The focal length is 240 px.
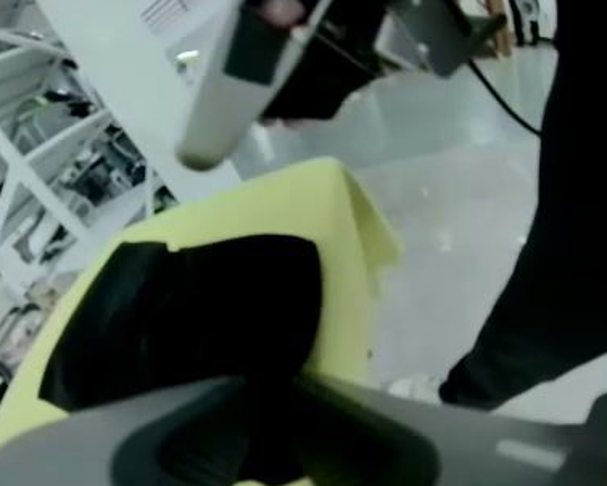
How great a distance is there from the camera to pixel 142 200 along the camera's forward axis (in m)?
0.940

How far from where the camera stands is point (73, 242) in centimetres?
97.2

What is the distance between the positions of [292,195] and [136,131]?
89.8 cm

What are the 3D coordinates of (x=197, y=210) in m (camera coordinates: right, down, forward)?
(-0.192, -0.062, 0.413)

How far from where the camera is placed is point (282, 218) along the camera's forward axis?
31.1 cm

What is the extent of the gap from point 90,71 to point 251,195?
3.140ft

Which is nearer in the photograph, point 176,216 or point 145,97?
point 176,216

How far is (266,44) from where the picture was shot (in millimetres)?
76

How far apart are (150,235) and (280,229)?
0.300 m

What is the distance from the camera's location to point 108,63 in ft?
1.981

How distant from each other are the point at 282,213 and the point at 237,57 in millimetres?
242

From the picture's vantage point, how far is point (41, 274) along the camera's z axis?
2.693 feet

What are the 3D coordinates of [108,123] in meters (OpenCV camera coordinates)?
(-0.947, -0.625, 0.917)

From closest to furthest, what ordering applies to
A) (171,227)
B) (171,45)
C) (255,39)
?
(255,39)
(171,227)
(171,45)

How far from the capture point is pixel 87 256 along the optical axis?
74.4 centimetres

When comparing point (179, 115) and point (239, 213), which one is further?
point (179, 115)

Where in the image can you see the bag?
(185, 309)

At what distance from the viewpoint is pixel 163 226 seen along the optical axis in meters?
0.425
